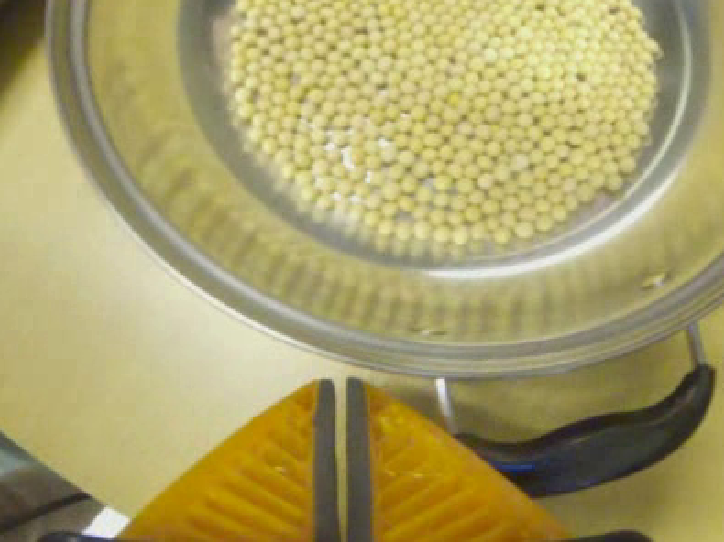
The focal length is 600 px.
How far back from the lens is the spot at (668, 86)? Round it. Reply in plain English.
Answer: The spot at (668, 86) sits 22 centimeters from the camera.
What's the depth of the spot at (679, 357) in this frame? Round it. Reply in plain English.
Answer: The range from the camera to the spot at (679, 357) is 21 centimeters.
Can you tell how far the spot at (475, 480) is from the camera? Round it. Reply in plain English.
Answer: Along the camera's viewing axis, the spot at (475, 480) is 11 centimeters out.
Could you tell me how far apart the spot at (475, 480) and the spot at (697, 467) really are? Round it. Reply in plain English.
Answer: The distance separating the spot at (475, 480) and the spot at (697, 467) is roughly 15 centimeters.
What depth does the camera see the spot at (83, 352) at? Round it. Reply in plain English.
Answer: The distance between the lens and the spot at (83, 352) is 22 centimeters.
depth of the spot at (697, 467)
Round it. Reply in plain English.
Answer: In camera coordinates, the spot at (697, 467) has a depth of 20 centimeters.
